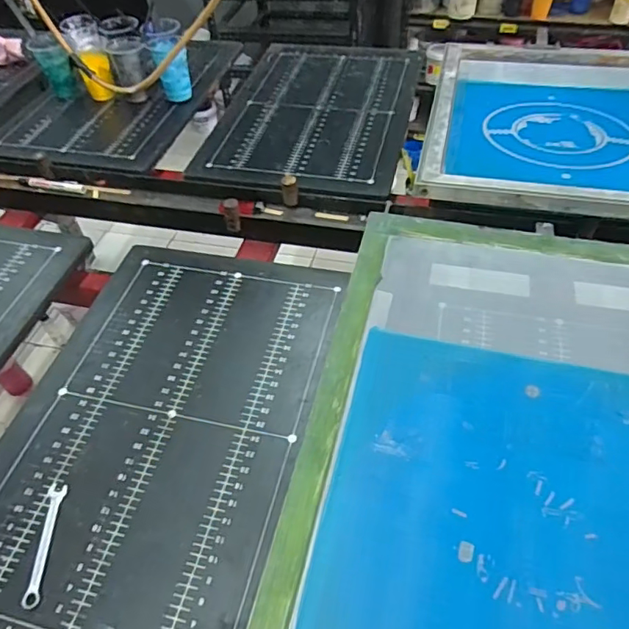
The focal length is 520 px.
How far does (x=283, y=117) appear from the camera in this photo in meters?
1.153

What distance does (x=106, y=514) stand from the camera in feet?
1.917

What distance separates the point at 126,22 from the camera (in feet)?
4.089

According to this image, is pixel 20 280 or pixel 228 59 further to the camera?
pixel 228 59

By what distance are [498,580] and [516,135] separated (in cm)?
80.8

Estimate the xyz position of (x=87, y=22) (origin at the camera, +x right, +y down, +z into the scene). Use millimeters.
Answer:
(-579, -744, 1324)

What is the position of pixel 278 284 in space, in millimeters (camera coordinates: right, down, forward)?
(-55, -47, 807)

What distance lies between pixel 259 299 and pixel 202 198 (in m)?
0.293

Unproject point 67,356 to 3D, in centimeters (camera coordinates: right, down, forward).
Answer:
(-35.2, 5.9, 74.1)

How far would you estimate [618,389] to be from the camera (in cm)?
57.0

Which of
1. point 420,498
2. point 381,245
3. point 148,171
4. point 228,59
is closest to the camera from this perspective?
point 420,498

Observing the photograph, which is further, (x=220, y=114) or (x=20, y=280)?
(x=220, y=114)

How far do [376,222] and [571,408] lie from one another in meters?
0.350

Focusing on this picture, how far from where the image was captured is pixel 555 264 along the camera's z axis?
68.0 centimetres

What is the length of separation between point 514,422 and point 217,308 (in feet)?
1.452

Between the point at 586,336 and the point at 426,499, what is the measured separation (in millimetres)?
357

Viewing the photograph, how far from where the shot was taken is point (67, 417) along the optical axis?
2.221ft

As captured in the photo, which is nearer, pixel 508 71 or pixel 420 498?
pixel 420 498

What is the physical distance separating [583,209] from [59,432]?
0.790m

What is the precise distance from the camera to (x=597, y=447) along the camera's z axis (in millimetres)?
539

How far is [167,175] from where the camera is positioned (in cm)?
103.2

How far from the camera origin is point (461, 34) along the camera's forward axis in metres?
2.270

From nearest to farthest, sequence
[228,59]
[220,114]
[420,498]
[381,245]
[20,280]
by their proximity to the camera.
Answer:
[420,498], [381,245], [20,280], [220,114], [228,59]
